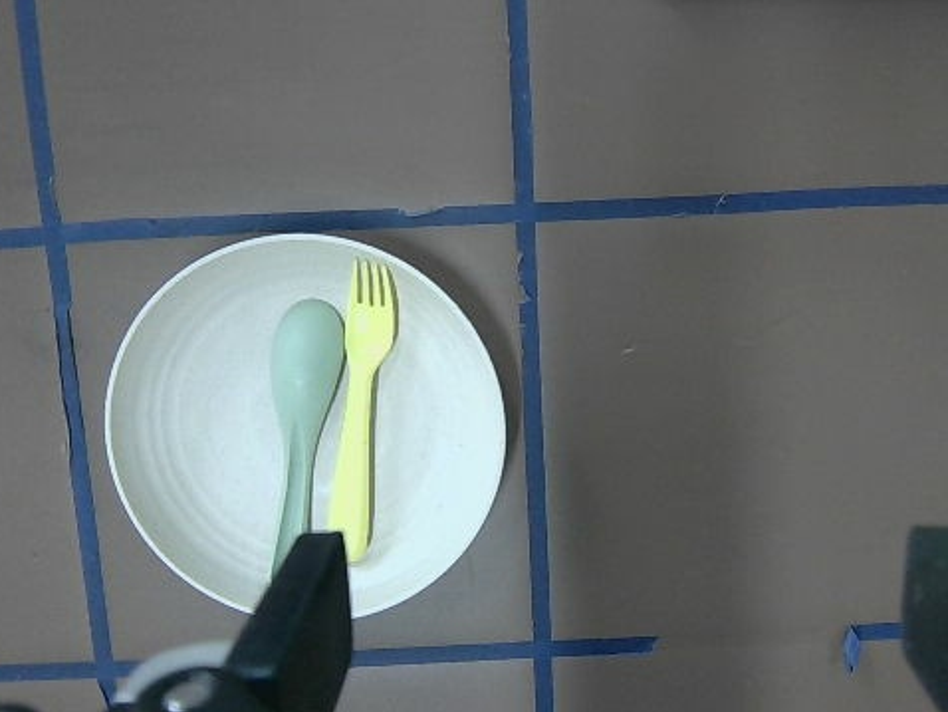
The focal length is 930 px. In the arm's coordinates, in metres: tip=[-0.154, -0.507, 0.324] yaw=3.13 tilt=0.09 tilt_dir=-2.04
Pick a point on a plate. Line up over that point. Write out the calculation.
Plate: pixel (185, 451)
Where the gripper would land: (569, 327)
Gap right in the picture ≈ -0.198 m
Gap up in the picture ≈ -0.060 m
Picture right, in the arm's axes = (cos(yaw), sin(yaw)) = (cos(3.13), sin(3.13)) = (-1.000, 0.012)
Picture up, in the arm's axes = (-sin(yaw), cos(yaw)) = (-0.012, -1.000)
Move = gap right × picture right + gap up × picture up = -0.198 × (-1.000, 0.012) + (-0.060) × (-0.012, -1.000) = (0.199, 0.058) m
New position = tip + move = (-0.154, -0.507) + (0.199, 0.058) = (0.045, -0.449) m
Distance to move = √(0.199² + 0.058²) = 0.207 m
Lined up before the move (within 0.02 m)? 0.207 ≥ 0.02, so no
